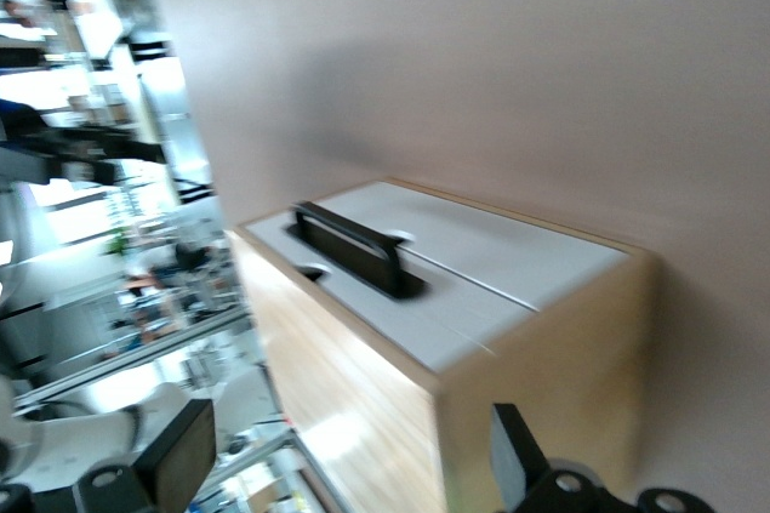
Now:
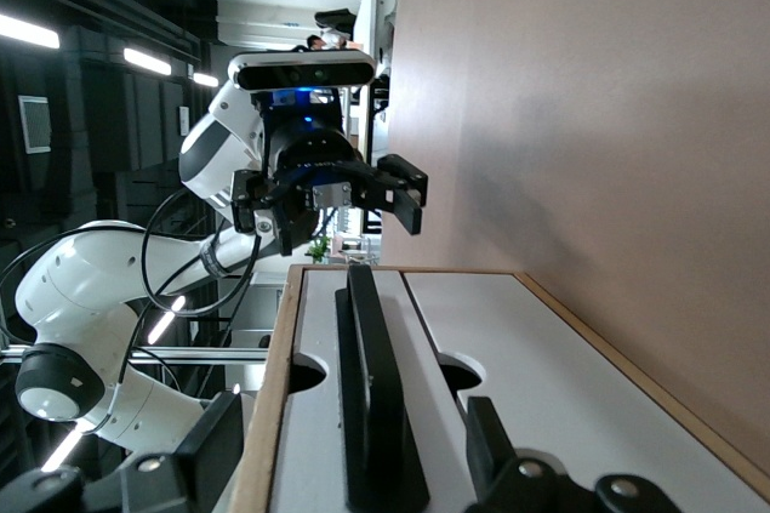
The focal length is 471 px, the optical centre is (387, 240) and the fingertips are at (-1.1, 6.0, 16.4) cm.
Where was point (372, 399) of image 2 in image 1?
[387, 252]
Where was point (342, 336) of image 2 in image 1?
[319, 246]
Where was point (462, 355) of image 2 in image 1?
[394, 232]
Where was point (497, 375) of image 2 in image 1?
[420, 233]
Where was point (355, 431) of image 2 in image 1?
[377, 277]
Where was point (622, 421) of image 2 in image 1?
[493, 229]
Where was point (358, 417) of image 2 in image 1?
[375, 270]
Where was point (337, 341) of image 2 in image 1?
[315, 251]
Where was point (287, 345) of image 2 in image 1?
[285, 263]
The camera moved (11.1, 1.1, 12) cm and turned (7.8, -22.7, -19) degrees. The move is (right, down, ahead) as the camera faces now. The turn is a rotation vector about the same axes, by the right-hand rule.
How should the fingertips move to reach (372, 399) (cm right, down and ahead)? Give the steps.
Match in image 1: (387, 252)
Lens distortion: small
Corrected for the turn = (387, 252) rotated by (-7.8, 22.7, 19) degrees = (566, 352)
Shift in x = 566 − 372 = 194 px
Pixels from centre = 566 − 387 = 179 px
Depth = (focal length × move right − pixels from centre × move ahead) / shift = (471 × 11.1 − 179 × 12) / 194 = (5228.1 − 2148) / 194 = 3080.1 / 194 = 15.9 cm
Right of the camera = (x − centre x) × depth / focal length = (372 − 387) × 15.9 / 471 = -0.5 cm
Down from the camera = (y − centre y) × depth / focal length = (399 − 240) × 15.9 / 471 = 5.4 cm
Offset = (right, down, depth) − fingertips = (-0.5, 5.4, 15.9) − (-1.1, 6.0, 16.4) = (0.6, -0.6, -0.5) cm
Would the fingertips close on that exact spot? yes
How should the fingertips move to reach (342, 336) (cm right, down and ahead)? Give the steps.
Match in image 1: (319, 246)
Lens distortion: small
Corrected for the turn = (319, 246) rotated by (-7.8, 22.7, 19) degrees = (496, 320)
Shift in x = 496 − 342 = 154 px
Pixels from centre = 496 − 387 = 109 px
Depth = (focal length × move right − pixels from centre × move ahead) / shift = (471 × 11.1 − 109 × 12) / 154 = (5228.1 − 1308) / 154 = 3920.1 / 154 = 25.5 cm
Right of the camera = (x − centre x) × depth / focal length = (342 − 387) × 25.5 / 471 = -2.4 cm
Down from the camera = (y − centre y) × depth / focal length = (336 − 240) × 25.5 / 471 = 5.2 cm
Offset = (right, down, depth) − fingertips = (-2.4, 5.2, 25.5) − (-1.1, 6.0, 16.4) = (-1.3, -0.8, 9.1) cm
Would the fingertips close on that exact spot? no
